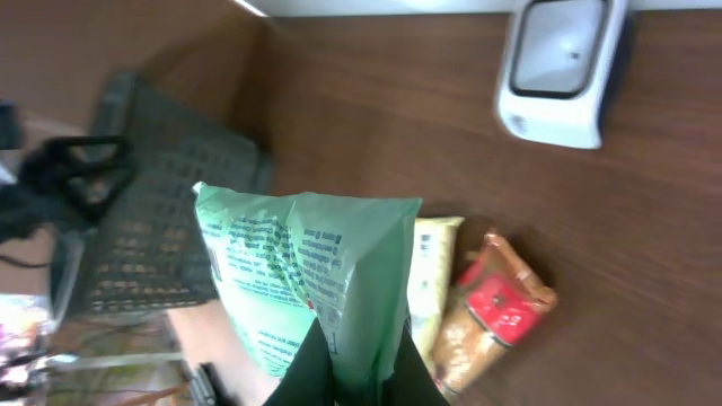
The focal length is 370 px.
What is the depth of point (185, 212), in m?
0.64
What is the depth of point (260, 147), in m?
0.74
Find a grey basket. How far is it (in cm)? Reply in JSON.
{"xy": [143, 270], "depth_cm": 60.8}
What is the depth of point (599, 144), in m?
0.34
